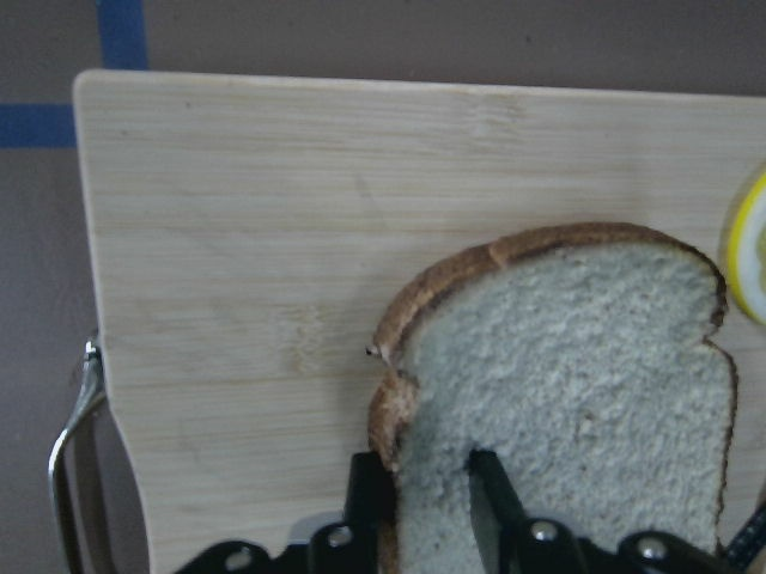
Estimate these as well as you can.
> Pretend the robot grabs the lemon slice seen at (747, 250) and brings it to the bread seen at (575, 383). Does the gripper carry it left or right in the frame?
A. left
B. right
A.
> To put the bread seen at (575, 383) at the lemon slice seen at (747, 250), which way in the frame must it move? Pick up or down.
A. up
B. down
A.
